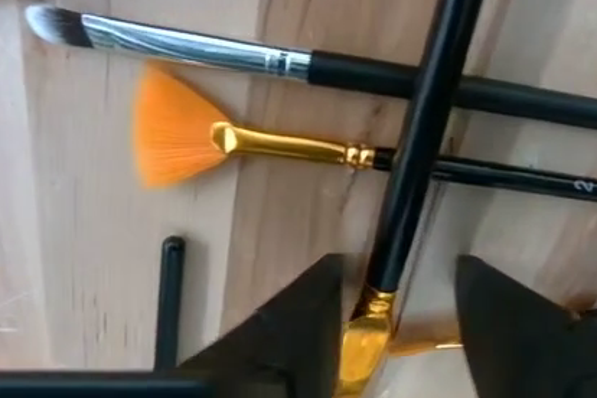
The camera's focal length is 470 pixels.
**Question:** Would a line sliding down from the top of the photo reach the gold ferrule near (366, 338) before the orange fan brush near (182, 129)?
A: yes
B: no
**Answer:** B

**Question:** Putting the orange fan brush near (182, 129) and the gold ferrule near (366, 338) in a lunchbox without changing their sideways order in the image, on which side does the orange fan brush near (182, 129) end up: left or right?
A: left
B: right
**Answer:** A

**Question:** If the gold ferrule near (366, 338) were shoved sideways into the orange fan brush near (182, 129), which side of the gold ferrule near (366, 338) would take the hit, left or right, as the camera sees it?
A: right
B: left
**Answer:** B

